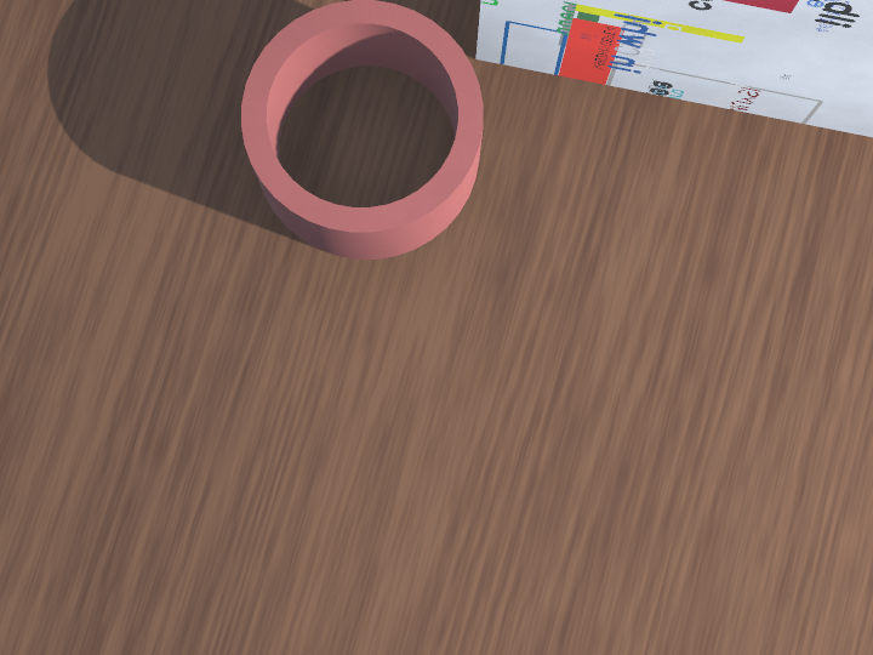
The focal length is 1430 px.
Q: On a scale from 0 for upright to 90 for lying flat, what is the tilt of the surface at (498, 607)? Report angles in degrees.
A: 90°
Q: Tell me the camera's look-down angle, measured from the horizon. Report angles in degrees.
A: 80°
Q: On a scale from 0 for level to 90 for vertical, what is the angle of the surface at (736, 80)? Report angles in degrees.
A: 90°
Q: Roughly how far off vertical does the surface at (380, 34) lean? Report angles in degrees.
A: 0°
